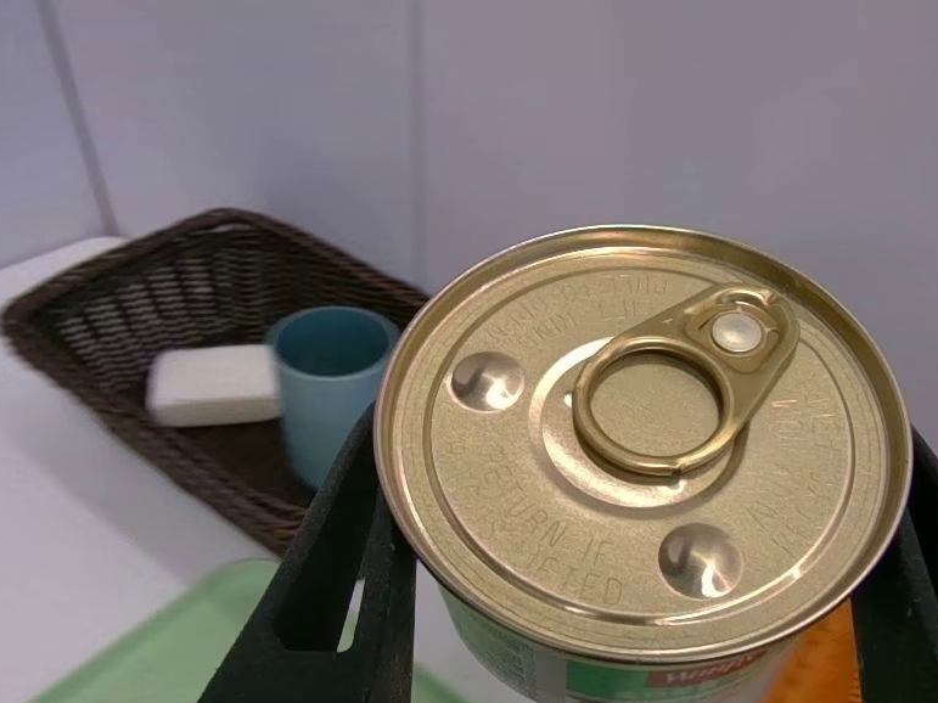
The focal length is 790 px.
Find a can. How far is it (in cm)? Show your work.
Pixel: (646, 442)
Edge pixels: (507, 250), (776, 653)
Span in the image = √((776 − 507)² + (653 − 250)²) = 485 px
True span ≈ 6.5 cm
Distance = focal length × true span / span in the image = 790 × 6.5 / 485 = 10.6 cm
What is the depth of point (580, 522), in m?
0.093
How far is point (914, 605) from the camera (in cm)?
8.8
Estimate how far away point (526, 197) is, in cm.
46.1
